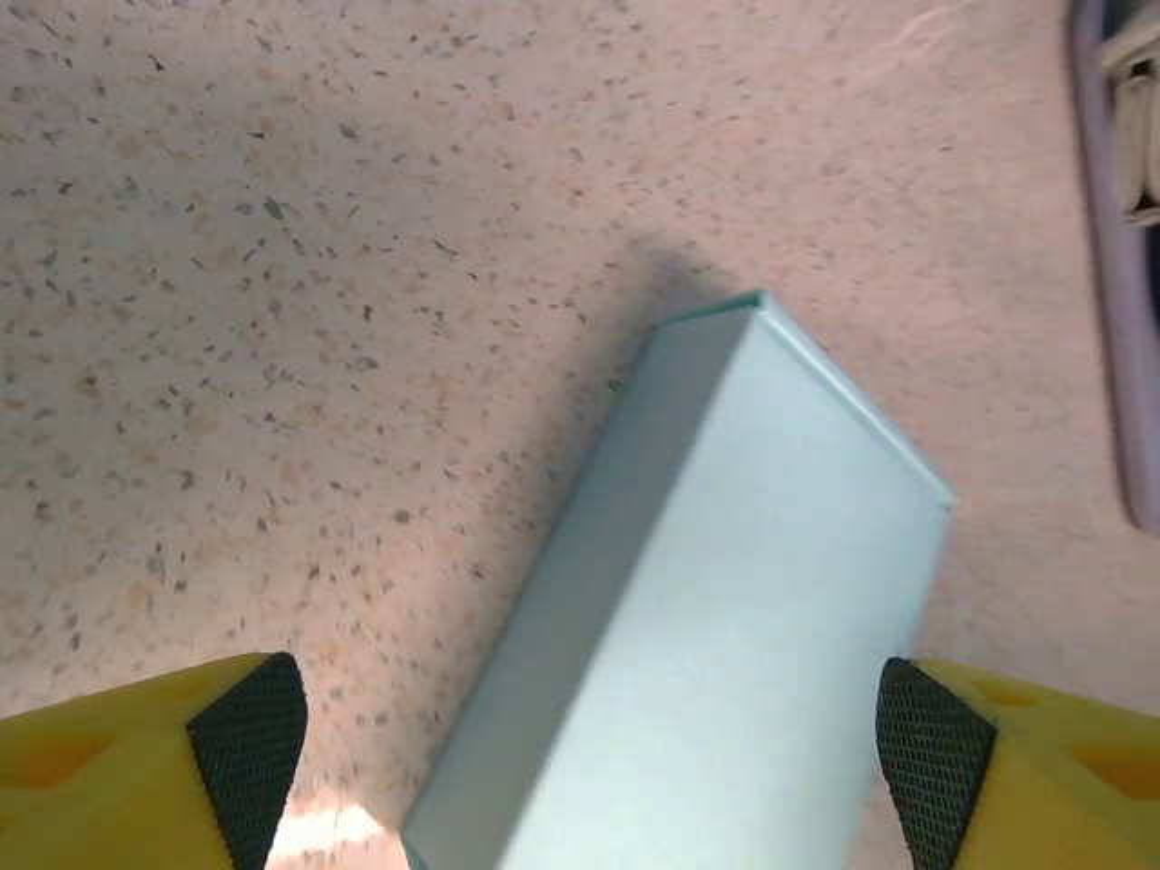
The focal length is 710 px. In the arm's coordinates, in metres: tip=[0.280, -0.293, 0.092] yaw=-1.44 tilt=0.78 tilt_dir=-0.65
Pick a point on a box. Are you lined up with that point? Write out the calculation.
Box: at (724, 618)
Spot straight below the gripper: (380, 596)
Error right in the image ≈ 0.067 m
Error up in the image ≈ -0.005 m
Image right, in the arm's axes = (cos(yaw), sin(yaw)) = (cos(-1.44), sin(-1.44)) = (0.130, -0.991)
Image up, in the arm's axes = (-sin(yaw), cos(yaw)) = (0.991, 0.130)
Move = error right × image right + error up × image up = 0.067 × (0.130, -0.991) + (-0.005) × (0.991, 0.130) = (0.004, -0.067) m
New position = tip + move = (0.280, -0.293) + (0.004, -0.067) = (0.284, -0.360) m
Distance to move = √(0.004² + (-0.067)²) = 0.067 m
Lined up (within 0.02 m)? 0.067 ≥ 0.02, so no
